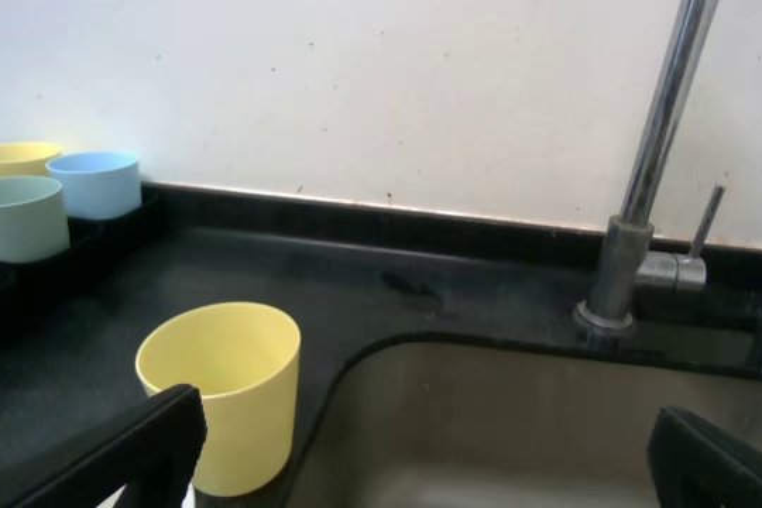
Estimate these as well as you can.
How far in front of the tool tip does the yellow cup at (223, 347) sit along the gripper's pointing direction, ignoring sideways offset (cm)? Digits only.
12
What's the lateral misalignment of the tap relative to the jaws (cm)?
16 right
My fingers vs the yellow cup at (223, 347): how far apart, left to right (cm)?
13 left
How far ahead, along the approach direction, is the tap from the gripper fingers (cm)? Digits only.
27
